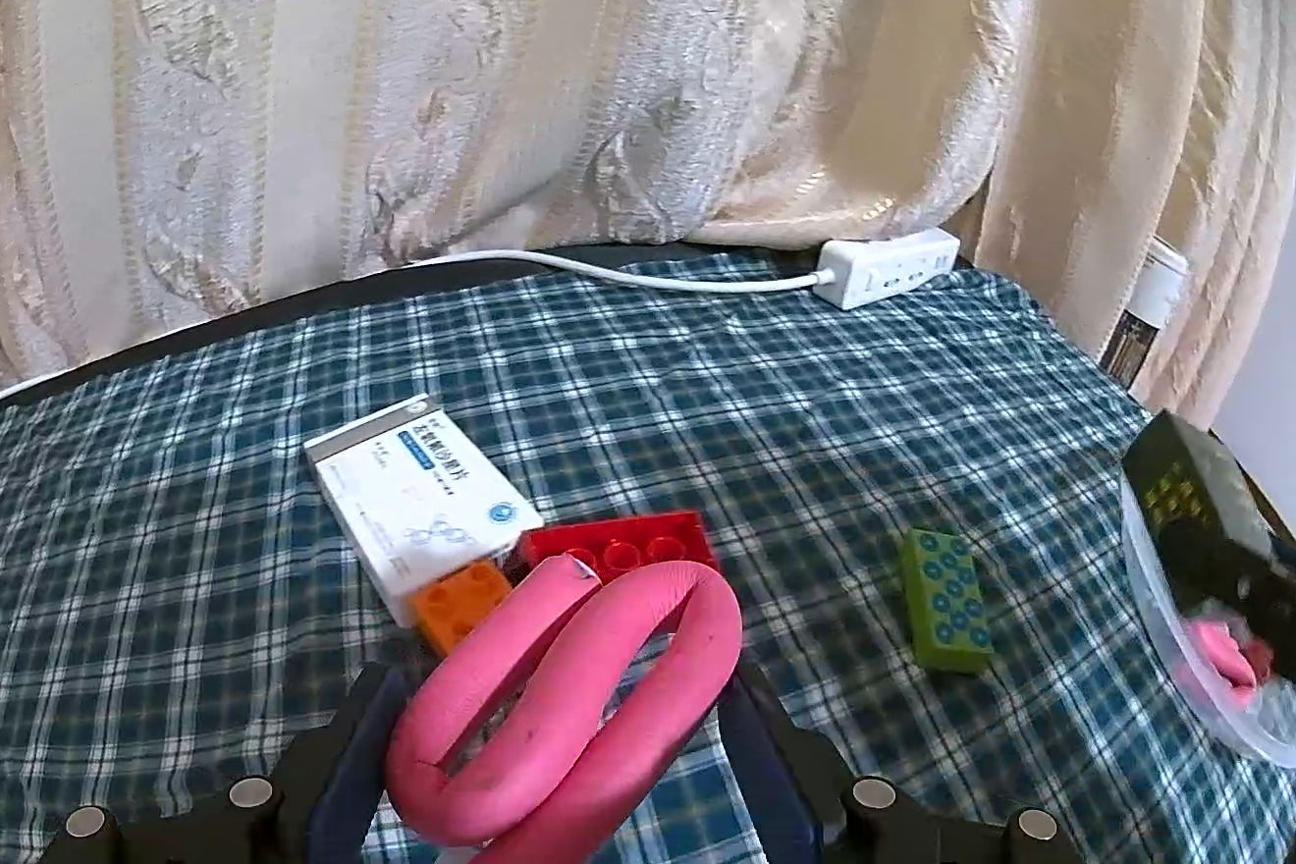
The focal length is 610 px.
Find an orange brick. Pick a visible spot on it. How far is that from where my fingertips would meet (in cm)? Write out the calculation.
Where the fingertips would meet: at (559, 671), depth ≈ 13.1 cm
Orange brick: at (457, 603), depth ≈ 19.7 cm
Ahead = object depth - fingertip depth = 19.7 - 13.1 = 6.6 cm
Right of the fingertips ≈ -3.4 cm
Down from the fingertips ≈ -0.5 cm
Distance = sqrt(ahead^2 + right^2 + down^2) = sqrt(6.6^2 + (-3.4)^2 + (-0.5)^2) = 7.4 cm
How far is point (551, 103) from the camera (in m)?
0.311
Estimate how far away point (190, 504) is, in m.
0.258
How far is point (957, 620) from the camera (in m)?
0.193
